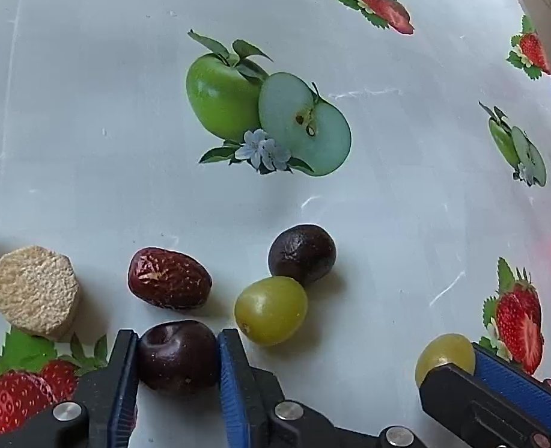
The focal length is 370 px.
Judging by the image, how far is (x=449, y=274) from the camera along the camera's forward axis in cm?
18.6

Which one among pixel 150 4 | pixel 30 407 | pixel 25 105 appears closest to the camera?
pixel 30 407

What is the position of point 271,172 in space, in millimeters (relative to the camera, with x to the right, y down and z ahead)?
(-2, -23, 169)

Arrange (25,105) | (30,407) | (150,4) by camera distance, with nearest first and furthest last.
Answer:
(30,407) < (25,105) < (150,4)

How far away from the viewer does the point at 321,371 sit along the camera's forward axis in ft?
0.460

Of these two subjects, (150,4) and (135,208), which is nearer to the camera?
(135,208)

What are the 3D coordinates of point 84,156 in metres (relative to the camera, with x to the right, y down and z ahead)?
(-0.076, -0.029, 0.134)

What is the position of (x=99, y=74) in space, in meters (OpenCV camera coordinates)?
(-0.076, -0.070, 0.145)

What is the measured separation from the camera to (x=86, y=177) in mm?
132

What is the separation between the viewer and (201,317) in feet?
0.434

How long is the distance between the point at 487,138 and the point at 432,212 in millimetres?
123

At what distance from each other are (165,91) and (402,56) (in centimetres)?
19.5

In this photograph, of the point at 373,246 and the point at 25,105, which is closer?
the point at 25,105

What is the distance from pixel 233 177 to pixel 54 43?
0.353 feet

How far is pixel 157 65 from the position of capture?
0.158 m

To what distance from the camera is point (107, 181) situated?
0.135 metres

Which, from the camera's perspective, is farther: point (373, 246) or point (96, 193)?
point (373, 246)

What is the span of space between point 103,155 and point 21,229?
4.5 cm

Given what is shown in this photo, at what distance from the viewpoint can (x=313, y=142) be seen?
0.186 metres

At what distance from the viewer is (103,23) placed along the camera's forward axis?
151 millimetres

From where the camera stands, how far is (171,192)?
145 millimetres

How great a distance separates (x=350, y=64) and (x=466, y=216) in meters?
0.119

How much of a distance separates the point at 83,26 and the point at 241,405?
17.7 centimetres
